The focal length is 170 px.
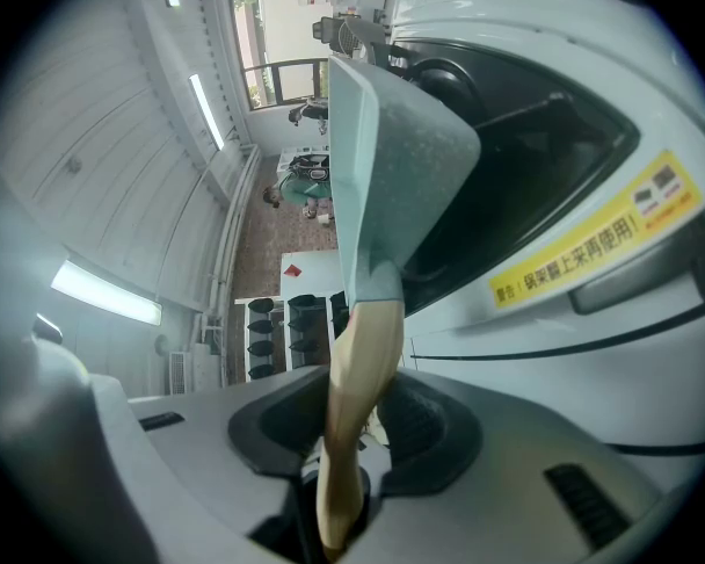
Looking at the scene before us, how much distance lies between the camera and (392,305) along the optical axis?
81mm

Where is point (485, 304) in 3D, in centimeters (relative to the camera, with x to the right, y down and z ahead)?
(6.3, 1.1, 7.0)

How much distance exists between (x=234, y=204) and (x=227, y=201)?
0.580 ft

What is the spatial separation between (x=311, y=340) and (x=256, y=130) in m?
4.018

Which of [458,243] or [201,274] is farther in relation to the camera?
[201,274]

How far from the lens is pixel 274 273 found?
7.780 ft

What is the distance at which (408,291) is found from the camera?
0.159 meters

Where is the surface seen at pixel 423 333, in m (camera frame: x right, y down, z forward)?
(0.058, 0.043, 0.134)

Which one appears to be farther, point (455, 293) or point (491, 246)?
point (455, 293)

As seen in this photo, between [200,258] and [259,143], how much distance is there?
275.5cm

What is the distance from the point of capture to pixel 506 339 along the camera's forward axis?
0.407 ft

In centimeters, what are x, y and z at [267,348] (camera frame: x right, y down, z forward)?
(-77.8, 60.8, 145.1)

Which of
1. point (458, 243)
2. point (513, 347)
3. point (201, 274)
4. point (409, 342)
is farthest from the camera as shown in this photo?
point (201, 274)

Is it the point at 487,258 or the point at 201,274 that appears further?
the point at 201,274

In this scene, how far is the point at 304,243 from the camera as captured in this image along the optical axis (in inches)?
100.72

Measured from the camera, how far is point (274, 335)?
1775 millimetres

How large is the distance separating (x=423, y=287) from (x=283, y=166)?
3731mm

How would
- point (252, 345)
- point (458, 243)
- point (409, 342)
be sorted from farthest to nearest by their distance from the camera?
point (252, 345) > point (409, 342) > point (458, 243)

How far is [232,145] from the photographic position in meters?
2.396

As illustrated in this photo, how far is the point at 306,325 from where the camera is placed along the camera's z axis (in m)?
1.615

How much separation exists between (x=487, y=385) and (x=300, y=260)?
6.140 ft

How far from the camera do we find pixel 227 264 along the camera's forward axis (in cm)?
212.2

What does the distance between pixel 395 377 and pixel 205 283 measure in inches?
108.67
